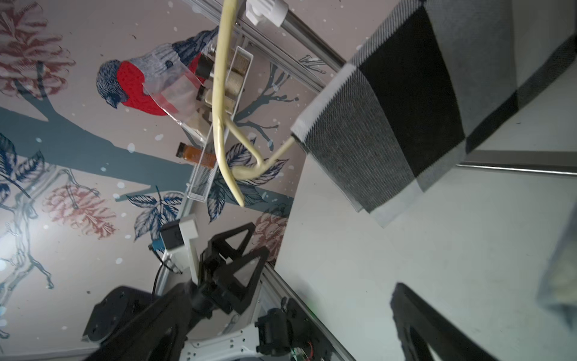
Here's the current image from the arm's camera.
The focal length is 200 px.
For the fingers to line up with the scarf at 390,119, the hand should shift 105 mm to the right.
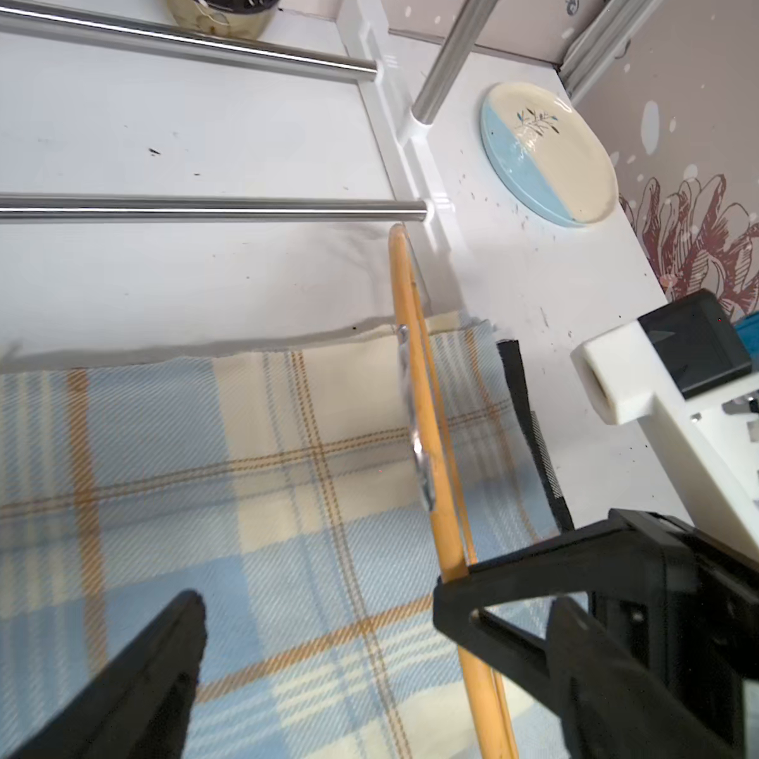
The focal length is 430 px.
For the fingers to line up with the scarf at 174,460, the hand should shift 117 mm to the left.
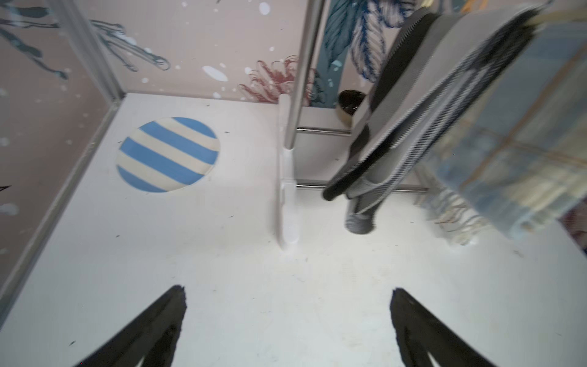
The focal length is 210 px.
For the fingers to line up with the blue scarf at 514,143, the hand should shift 293 mm to the right.
